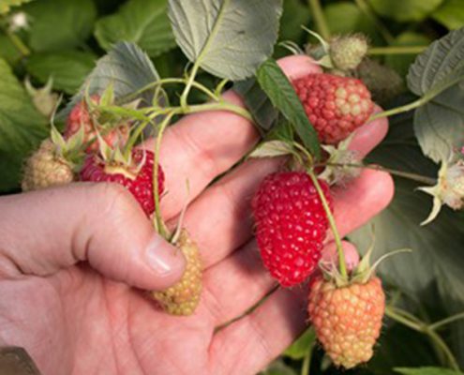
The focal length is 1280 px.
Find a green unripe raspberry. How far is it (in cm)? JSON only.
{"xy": [348, 52], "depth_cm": 37.0}
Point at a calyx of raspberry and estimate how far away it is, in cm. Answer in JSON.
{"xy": [340, 163], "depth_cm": 36.2}
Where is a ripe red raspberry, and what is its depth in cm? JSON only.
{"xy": [290, 225], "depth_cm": 35.7}
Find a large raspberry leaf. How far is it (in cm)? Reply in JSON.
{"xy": [118, 75], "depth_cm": 37.9}
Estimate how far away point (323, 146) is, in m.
0.36
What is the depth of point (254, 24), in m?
0.36
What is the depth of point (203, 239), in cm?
38.8
